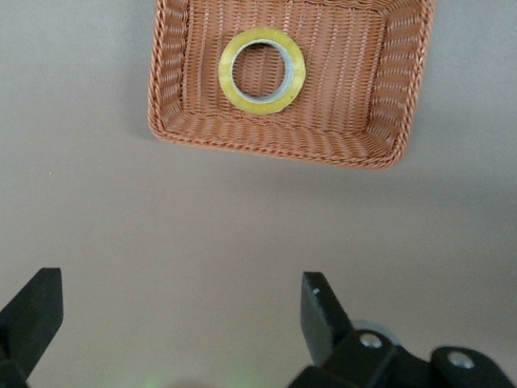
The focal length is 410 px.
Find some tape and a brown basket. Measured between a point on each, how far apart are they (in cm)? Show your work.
Tape: pixel (266, 104), depth ≈ 55.8 cm
Brown basket: pixel (359, 24), depth ≈ 56.1 cm
Offset across the image ≈ 17.1 cm
Depth offset = 56.1 − 55.8 = 0.3 cm
Straight-line distance = √(offset across the image² + depth offset²) = √(17.1² + 0.3²) = 17.1 cm
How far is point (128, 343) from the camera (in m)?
0.675
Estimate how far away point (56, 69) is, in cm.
59.1
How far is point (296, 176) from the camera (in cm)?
60.9
